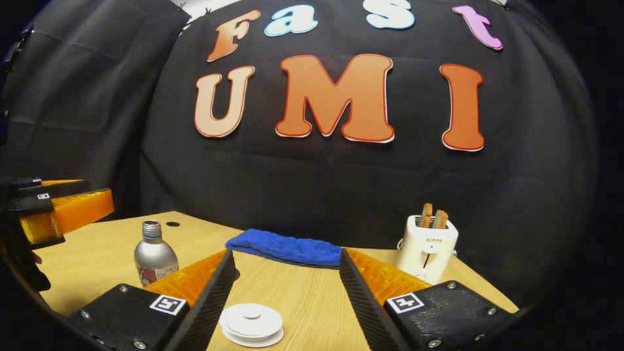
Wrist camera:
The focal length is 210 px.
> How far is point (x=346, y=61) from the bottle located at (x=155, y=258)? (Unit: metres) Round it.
0.74
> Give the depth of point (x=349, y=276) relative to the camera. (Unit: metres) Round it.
0.12
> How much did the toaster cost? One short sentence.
I can't tell its price from the photo.
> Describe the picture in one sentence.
A gripper with orange fingers reaches over a wooden table holding a bottle, a folded blue cloth, a white round object and a white toaster, with colourful letters on a black backdrop behind.
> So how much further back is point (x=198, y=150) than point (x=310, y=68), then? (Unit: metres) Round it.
0.16
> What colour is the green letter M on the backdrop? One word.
Orange.
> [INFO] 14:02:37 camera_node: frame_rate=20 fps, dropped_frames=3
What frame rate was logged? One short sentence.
The logged frame rate was 20 fps.
